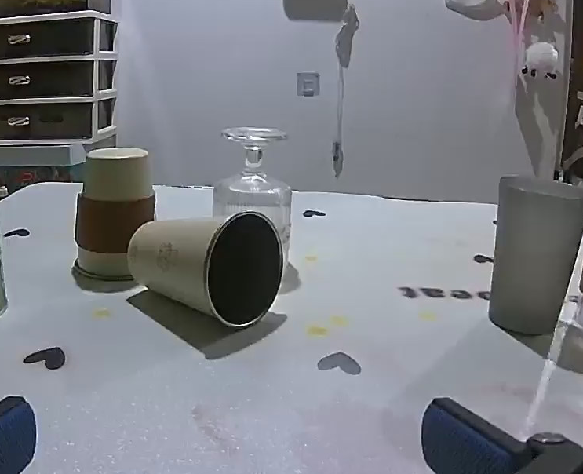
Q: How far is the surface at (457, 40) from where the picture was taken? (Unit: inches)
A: About 52.0 in.
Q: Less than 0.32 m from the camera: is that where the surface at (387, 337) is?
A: No.
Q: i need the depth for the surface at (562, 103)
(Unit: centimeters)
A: About 136.4 cm.
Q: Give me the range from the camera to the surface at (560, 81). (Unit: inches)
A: About 52.9 in.
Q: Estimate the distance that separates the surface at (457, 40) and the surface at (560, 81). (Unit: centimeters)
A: About 29.2 cm.
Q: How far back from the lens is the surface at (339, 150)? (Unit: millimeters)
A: About 1409 mm.
